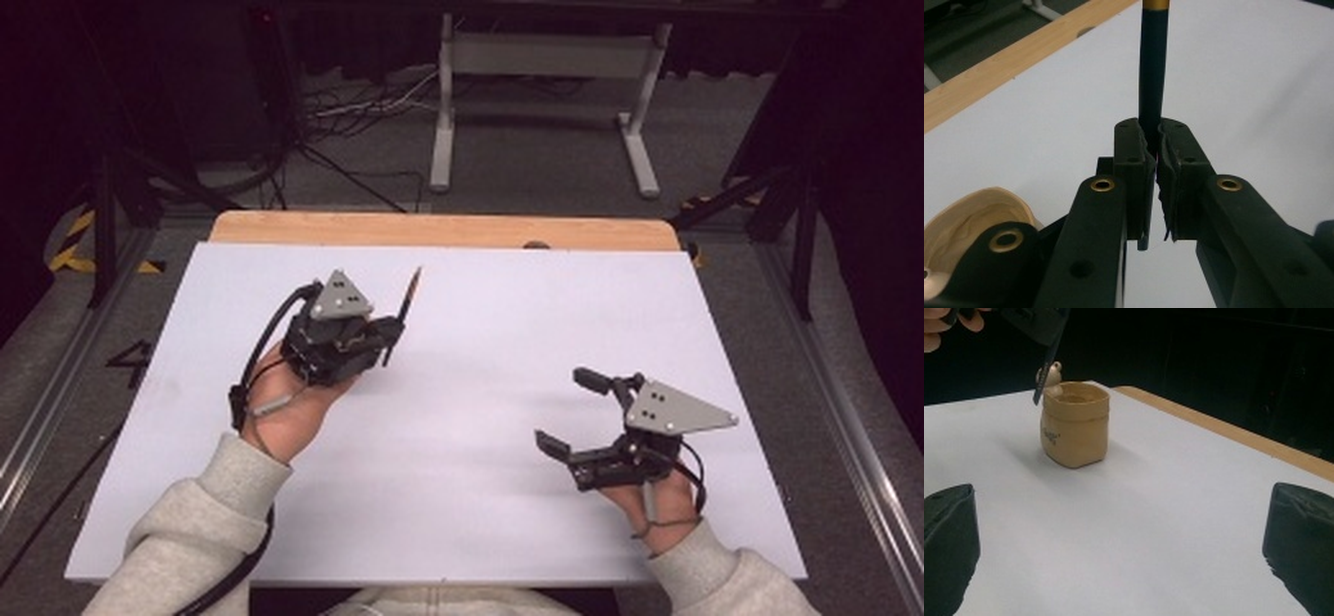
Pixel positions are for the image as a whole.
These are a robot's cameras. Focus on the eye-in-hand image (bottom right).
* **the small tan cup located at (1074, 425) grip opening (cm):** 8
